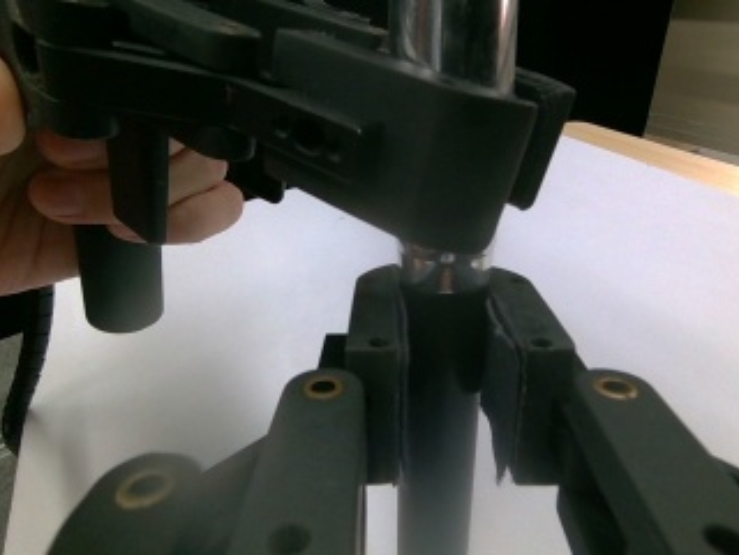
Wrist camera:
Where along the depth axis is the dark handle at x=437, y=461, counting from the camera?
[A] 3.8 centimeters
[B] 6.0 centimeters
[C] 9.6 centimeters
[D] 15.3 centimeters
[C]
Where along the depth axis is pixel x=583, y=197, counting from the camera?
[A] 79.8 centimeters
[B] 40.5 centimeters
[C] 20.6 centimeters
[B]
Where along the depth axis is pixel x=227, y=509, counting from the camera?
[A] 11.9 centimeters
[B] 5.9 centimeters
[B]
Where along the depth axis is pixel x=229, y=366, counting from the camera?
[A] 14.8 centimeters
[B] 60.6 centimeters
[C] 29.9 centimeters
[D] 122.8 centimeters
[C]
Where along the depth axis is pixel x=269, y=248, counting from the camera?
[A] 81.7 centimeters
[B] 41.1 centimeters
[B]
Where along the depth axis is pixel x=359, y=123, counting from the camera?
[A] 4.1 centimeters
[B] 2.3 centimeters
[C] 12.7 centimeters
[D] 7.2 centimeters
[D]
